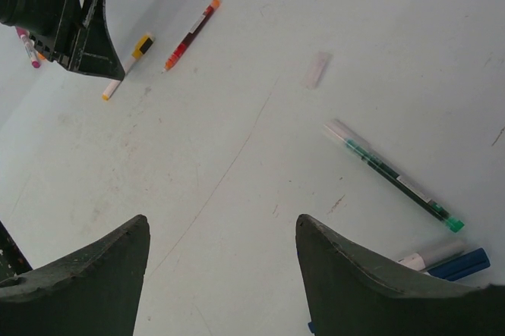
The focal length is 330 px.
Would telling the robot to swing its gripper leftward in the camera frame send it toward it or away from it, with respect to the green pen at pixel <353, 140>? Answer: Away from it
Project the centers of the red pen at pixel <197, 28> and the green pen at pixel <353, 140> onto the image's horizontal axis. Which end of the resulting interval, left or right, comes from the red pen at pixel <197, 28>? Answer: Left
